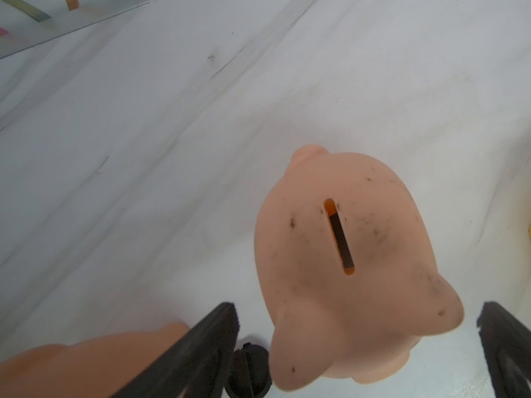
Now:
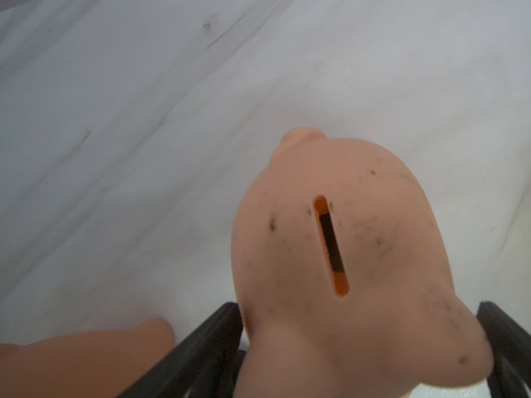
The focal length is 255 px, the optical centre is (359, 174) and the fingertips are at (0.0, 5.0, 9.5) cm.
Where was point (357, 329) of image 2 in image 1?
[360, 296]
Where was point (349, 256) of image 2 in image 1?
[354, 244]
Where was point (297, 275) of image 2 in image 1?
[312, 259]
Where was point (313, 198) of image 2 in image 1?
[324, 201]
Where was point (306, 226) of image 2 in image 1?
[320, 222]
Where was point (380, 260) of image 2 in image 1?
[377, 245]
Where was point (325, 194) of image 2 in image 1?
[333, 197]
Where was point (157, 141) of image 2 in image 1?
[169, 162]
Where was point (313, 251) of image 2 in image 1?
[326, 241]
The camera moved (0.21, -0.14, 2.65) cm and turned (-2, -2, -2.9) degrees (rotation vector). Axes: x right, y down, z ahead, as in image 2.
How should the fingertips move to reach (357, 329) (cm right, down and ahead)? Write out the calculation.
In image 1: (360, 296)
Lens distortion: small
Without the rotation = (360, 296) rotated by (2, 2, 2.9) degrees = (363, 285)
Parallax in y = 285 - 329 = -44 px
Pixels from centre = 285 - 174 = 111 px
Depth = (focal length × move down - pixels from centre × move ahead) / parallax = (255 × (-0.14) - 111 × 2.65) / (-44) = (-35.7 - 294.15) / (-44) = -329.85 / (-44) = 7.5 cm
Right of the camera ≈ -0.1 cm
Down from the camera ≈ 4.3 cm
Offset = (right, down, depth) - fingertips = (-0.1, 4.3, 7.5) - (0.0, 5.0, 9.5) = (-0.1, -0.7, -2.0) cm
Would closing now pinch that exact spot? maybe
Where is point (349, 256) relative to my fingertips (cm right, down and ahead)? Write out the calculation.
In image 1: (354, 244)
Lens distortion: small
Without the rotation = (354, 244) rotated by (2, 2, 2.9) degrees = (360, 234)
Parallax in y = 234 - 256 = -22 px
Pixels from centre = 234 - 174 = 60 px
Depth = (focal length × move down - pixels from centre × move ahead) / parallax = (255 × (-0.14) - 60 × 2.65) / (-22) = (-35.7 - 159) / (-22) = -194.7 / (-22) = 8.8 cm
Right of the camera ≈ -0.3 cm
Down from the camera ≈ 2.7 cm
Offset = (right, down, depth) - fingertips = (-0.3, 2.7, 8.8) - (0.0, 5.0, 9.5) = (-0.3, -2.3, -0.7) cm
Would closing now pinch that exact spot? no
